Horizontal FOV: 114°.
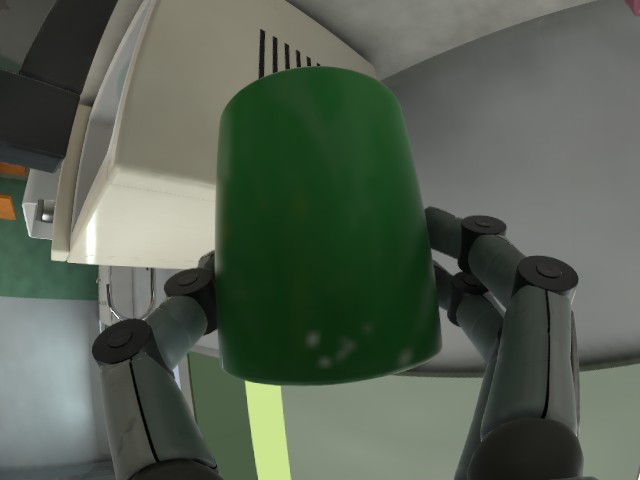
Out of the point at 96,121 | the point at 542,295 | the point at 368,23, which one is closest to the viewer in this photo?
the point at 542,295

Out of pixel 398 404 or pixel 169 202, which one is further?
pixel 398 404

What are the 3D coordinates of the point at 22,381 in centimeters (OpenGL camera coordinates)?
(-266.4, -126.7, -179.1)

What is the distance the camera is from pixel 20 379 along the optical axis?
1781mm

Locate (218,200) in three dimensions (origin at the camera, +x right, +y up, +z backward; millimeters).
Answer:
(-33, 13, -101)

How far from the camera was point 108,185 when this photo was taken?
0.172 metres

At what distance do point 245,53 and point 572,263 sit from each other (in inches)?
18.88

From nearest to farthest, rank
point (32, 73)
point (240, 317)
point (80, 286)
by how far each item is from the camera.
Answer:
point (240, 317) < point (32, 73) < point (80, 286)

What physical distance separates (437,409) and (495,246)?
469mm

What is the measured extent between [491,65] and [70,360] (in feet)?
11.389

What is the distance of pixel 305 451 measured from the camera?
62.1cm

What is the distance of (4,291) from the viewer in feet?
6.052

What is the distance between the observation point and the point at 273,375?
76 mm

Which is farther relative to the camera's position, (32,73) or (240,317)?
(32,73)

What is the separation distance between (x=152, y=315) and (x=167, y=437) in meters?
0.046

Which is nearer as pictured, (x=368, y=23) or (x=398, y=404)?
(x=368, y=23)

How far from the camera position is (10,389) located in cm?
167.4

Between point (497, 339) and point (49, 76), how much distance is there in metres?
0.240

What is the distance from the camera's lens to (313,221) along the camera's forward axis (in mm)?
81

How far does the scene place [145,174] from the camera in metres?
0.167

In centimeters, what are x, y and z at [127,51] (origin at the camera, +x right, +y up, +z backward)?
(-24.1, 23.6, -30.3)

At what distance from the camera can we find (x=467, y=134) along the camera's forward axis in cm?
48.1

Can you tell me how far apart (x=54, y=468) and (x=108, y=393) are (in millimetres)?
3615
